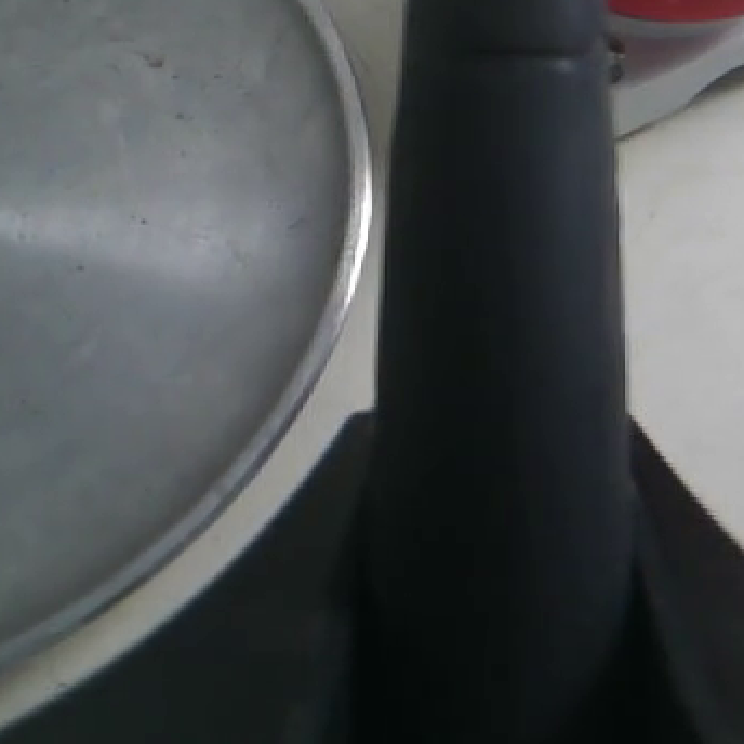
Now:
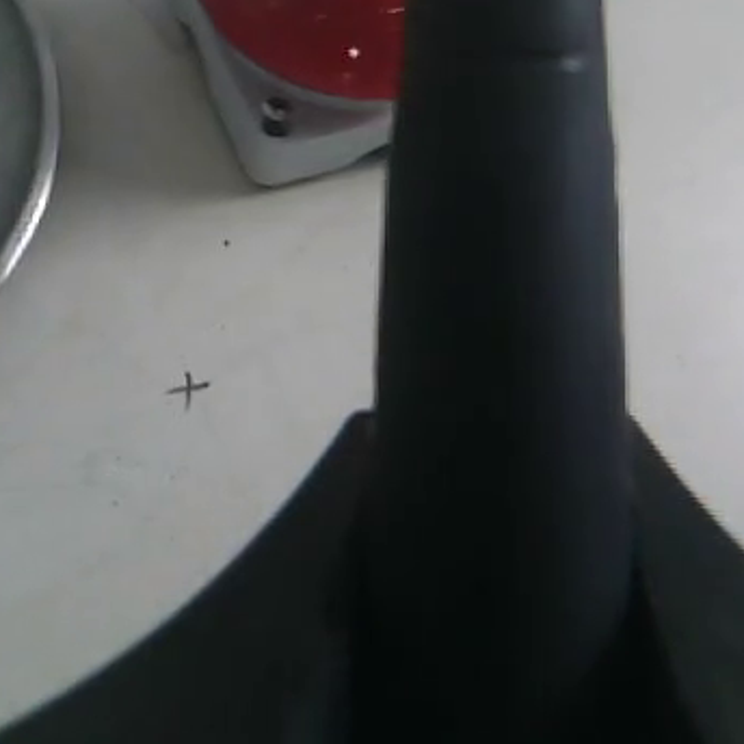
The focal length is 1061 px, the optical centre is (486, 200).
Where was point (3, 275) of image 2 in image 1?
[345, 301]
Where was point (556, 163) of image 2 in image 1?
moved
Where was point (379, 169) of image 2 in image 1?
[726, 105]
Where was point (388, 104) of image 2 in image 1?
[735, 20]
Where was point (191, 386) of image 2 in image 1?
hidden
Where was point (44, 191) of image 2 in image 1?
[365, 194]
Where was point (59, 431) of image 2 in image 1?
hidden
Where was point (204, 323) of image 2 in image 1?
hidden
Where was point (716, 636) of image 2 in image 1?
on the gripper
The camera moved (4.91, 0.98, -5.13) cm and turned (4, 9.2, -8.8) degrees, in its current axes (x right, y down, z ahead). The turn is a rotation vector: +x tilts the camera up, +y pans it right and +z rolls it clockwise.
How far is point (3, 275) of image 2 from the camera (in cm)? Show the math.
In image 1: (345, 301)
Lens distortion: small
With the camera's turn undone = (345, 301) rotated by (-4, -9.2, 8.8) degrees = (144, 344)
Disparity in x = 144 − 3 = 141 px
Pixels from centre = 144 − 486 = -342 px
Depth = (focal length × move right − pixels from centre × move ahead) / disparity = (1061 × 4.91 − (-342) × (-5.13)) / 141 = (5209.51 − 1754.46) / 141 = 3455.05 / 141 = 24.5 cm
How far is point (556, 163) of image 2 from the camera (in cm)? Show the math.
In image 1: it moved, so can't triangulate
Estimated depth ≈ 8.1 cm
